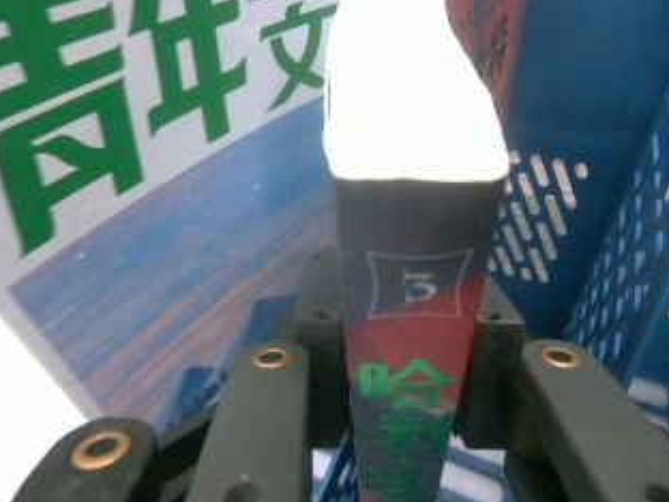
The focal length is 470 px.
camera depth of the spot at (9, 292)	11.3 cm
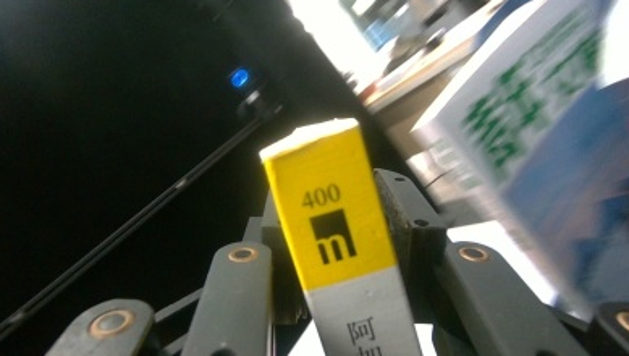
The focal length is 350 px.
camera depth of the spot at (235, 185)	146.7 cm
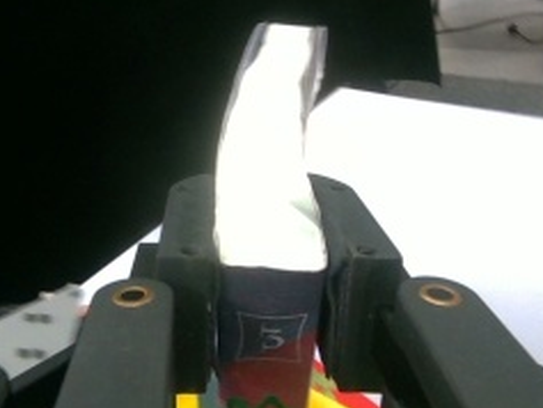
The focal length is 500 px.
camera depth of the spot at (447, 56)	200.4 cm
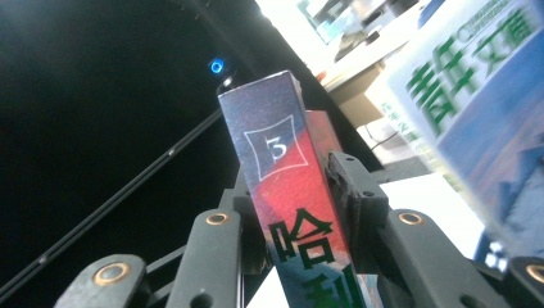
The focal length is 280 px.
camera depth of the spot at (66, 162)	110.8 cm
